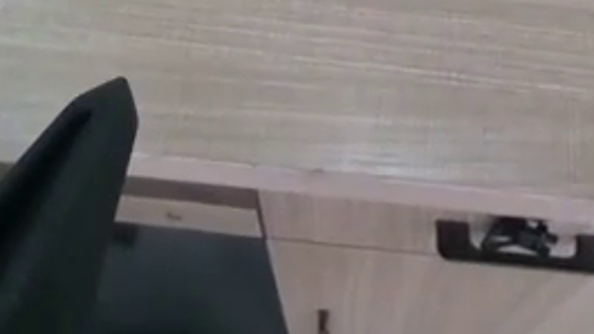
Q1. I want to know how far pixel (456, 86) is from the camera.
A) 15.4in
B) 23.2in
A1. A

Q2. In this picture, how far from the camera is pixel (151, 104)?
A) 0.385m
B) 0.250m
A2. A

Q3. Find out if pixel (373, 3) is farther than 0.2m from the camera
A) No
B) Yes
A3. B

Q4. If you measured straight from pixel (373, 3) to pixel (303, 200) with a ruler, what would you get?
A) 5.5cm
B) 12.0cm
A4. B

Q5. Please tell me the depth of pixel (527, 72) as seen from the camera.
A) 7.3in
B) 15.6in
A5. B

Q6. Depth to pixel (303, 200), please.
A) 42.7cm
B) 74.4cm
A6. A

